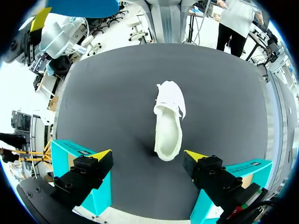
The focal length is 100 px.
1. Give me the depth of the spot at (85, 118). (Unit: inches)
Maybe 18.3 inches.
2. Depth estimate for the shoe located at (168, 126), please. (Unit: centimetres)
Depth: 28.9 centimetres.
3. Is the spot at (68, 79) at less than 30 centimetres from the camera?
No
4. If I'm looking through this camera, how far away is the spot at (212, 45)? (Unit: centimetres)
Roughly 125.4 centimetres from the viewpoint.
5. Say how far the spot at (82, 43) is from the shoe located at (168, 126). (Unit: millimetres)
That's roughly 2557 millimetres.
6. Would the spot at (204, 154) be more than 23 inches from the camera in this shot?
No
